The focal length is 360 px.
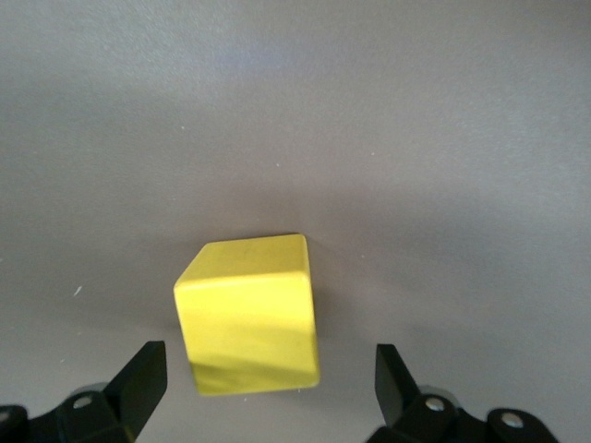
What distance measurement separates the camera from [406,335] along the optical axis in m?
0.187

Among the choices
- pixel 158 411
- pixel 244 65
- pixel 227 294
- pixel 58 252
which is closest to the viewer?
pixel 227 294

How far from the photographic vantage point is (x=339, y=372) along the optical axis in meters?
0.193

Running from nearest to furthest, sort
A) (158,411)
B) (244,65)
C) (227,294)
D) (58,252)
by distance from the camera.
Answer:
(227,294) < (244,65) < (58,252) < (158,411)

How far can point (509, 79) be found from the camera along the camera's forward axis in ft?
0.508

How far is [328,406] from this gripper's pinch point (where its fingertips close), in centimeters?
6.2

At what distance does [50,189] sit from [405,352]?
0.640ft

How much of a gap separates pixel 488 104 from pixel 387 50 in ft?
0.168

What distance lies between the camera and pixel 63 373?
193mm

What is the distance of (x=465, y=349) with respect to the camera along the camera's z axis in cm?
18.9

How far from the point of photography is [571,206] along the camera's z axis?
0.556ft

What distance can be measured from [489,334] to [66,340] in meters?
0.224

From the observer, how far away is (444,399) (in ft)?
0.344

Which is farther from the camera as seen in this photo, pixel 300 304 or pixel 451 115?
pixel 451 115

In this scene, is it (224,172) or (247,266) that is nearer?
(247,266)

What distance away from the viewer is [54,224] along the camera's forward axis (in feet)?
0.561

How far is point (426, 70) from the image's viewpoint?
6.05 inches

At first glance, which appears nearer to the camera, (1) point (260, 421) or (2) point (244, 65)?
(2) point (244, 65)

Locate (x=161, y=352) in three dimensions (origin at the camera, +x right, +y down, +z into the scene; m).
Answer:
(-0.056, 0.053, 0.145)

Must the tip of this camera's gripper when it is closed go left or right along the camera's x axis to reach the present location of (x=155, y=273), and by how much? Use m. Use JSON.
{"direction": "left", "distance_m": 0.060}

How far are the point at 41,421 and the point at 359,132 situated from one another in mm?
154

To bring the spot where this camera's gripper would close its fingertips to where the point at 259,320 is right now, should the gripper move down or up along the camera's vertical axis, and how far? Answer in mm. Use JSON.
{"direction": "up", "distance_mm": 24}

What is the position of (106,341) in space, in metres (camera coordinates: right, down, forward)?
(-0.101, 0.063, 0.188)

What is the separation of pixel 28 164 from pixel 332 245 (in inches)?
5.79

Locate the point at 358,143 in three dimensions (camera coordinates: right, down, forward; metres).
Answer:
(0.028, -0.036, 0.162)

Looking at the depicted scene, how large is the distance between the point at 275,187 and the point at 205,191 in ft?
0.108

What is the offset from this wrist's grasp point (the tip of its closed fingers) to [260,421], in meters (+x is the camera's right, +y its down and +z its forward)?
(-0.010, 0.053, 0.038)
